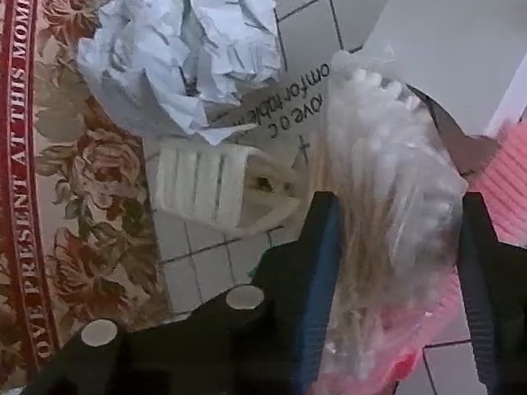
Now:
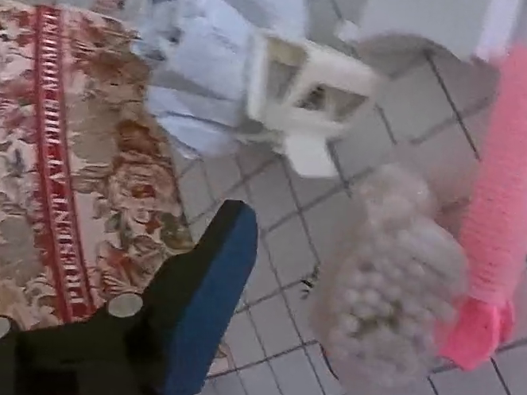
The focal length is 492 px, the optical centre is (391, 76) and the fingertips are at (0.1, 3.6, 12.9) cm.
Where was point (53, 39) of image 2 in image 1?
out of view
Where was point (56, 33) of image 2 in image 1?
out of view
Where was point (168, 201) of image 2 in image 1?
[133, 185]
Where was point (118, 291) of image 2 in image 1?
[74, 283]
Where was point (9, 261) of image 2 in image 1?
out of view
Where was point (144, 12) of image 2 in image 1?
out of view
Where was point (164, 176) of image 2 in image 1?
[132, 158]
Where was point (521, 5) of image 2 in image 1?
out of view
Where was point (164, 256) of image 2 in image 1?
[123, 244]
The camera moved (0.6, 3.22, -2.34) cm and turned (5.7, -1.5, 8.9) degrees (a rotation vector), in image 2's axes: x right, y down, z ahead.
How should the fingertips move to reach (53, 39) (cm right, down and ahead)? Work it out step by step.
In image 1: out of view, so can't triangulate
Depth ≈ 24.4 cm
Right of the camera ≈ -20.3 cm
Down from the camera ≈ -2.2 cm
From the fingertips = (right, down, depth) - fingertips = (-20.3, -2.2, 24.4) - (0.1, 3.6, 12.9) = (-20.4, -5.8, 11.5) cm
Between the fingers? no
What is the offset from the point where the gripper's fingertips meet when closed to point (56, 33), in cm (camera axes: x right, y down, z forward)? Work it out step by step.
In image 1: out of view, so can't triangulate
Depth ≈ 24.7 cm
Right of the camera ≈ -20.4 cm
Down from the camera ≈ -2.6 cm
From the fingertips = (right, down, depth) - fingertips = (-20.4, -2.6, 24.7) - (0.1, 3.6, 12.9) = (-20.5, -6.2, 11.8) cm
Between the fingers? no
